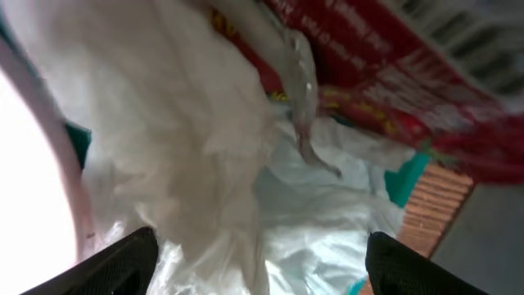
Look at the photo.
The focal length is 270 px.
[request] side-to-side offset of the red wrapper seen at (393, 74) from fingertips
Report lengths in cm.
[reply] About 2.3 cm to the right, I think.
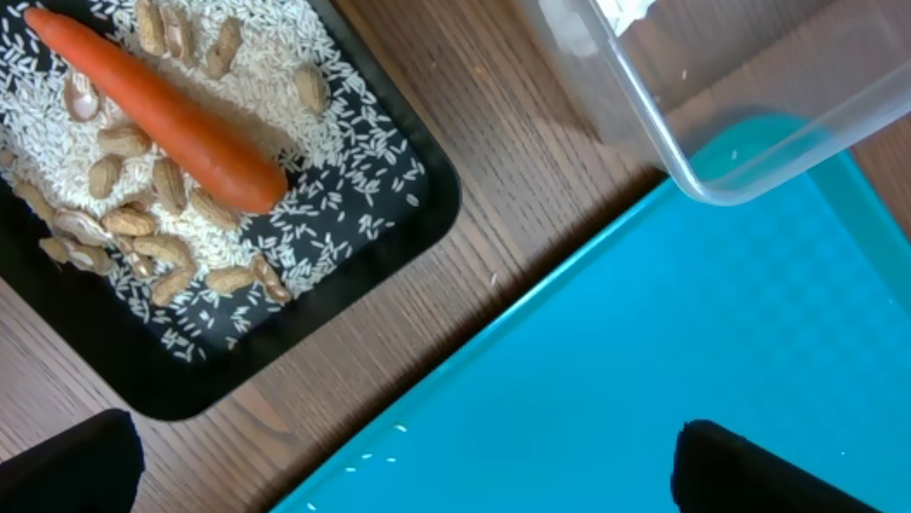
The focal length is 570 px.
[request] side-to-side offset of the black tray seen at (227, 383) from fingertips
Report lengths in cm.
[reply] About 9.1 cm to the left, I think.
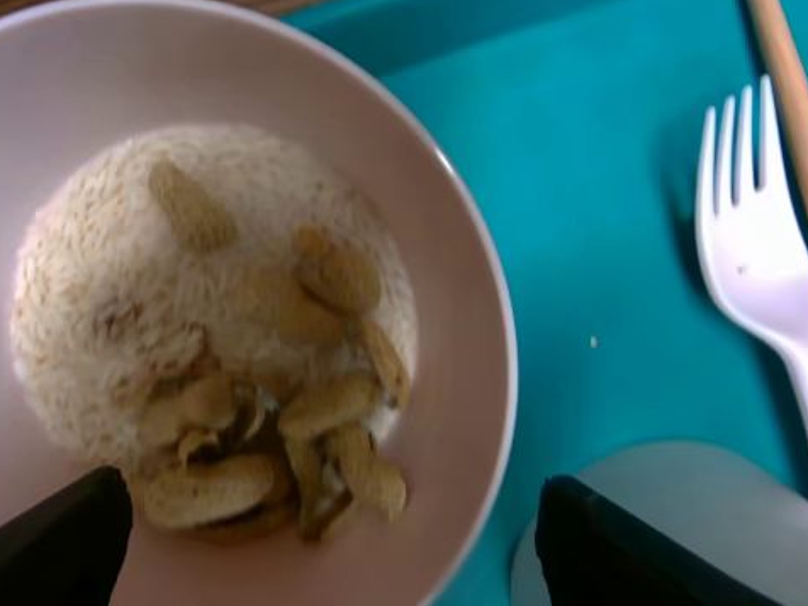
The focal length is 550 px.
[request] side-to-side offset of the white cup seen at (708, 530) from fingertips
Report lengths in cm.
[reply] About 8.4 cm to the right, I think.
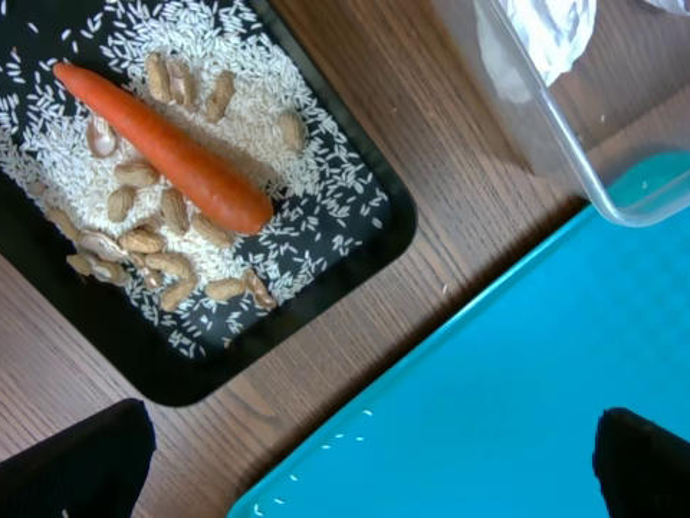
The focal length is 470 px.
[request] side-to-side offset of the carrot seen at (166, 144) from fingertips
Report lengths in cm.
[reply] About 11.0 cm to the left, I think.
